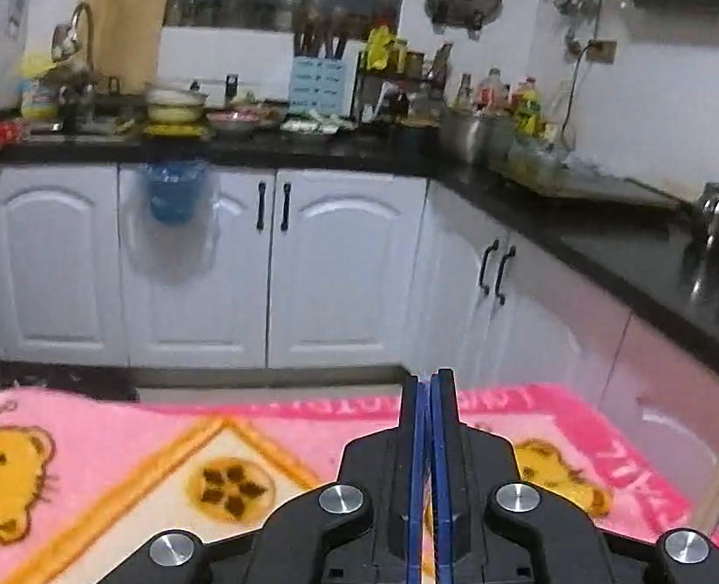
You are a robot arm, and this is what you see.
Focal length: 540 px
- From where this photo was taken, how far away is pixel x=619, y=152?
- Roughly 4.7 feet.
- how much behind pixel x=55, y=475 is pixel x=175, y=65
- Pixel x=175, y=65 is farther by 3.8 feet.
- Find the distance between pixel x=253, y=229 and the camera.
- About 4.5 feet from the camera.
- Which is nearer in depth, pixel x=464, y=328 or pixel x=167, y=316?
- Should be pixel x=464, y=328.
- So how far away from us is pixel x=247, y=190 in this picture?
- Estimated at 4.4 feet.
